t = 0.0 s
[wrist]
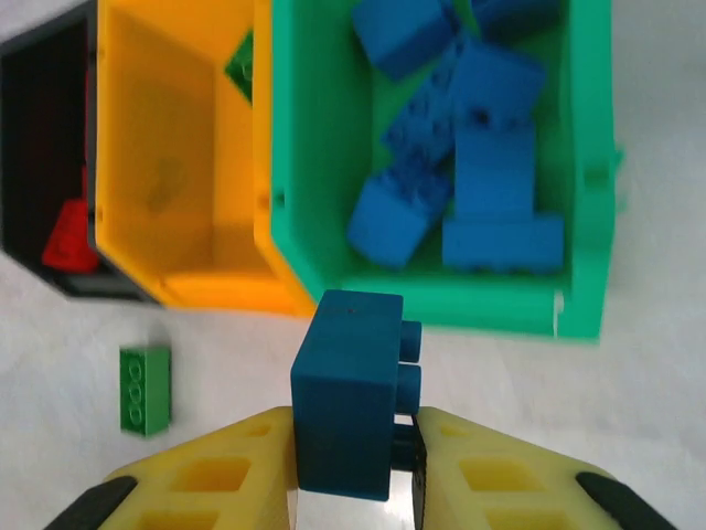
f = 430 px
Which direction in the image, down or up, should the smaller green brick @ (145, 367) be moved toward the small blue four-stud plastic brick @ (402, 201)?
up
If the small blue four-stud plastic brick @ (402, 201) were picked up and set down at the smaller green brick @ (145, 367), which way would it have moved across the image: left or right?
left
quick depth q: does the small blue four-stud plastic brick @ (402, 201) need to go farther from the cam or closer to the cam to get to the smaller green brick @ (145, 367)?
farther
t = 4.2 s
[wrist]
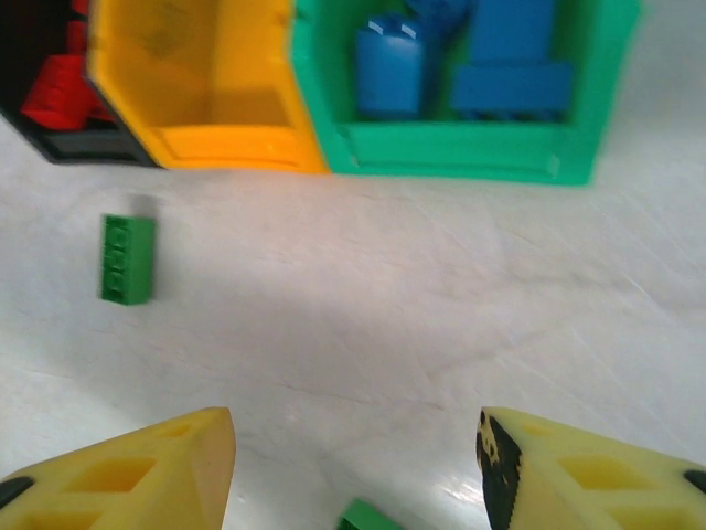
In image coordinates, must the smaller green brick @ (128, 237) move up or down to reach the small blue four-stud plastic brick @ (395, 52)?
up
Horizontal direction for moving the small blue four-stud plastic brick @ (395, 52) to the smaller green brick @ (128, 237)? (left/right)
left
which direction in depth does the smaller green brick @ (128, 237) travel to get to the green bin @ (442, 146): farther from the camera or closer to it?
closer
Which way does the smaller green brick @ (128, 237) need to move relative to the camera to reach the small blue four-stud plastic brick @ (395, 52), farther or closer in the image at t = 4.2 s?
closer
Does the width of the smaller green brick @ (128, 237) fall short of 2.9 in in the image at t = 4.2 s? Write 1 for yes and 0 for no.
1
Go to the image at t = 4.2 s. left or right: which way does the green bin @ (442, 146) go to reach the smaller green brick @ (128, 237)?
left
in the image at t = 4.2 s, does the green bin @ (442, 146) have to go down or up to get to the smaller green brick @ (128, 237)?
down
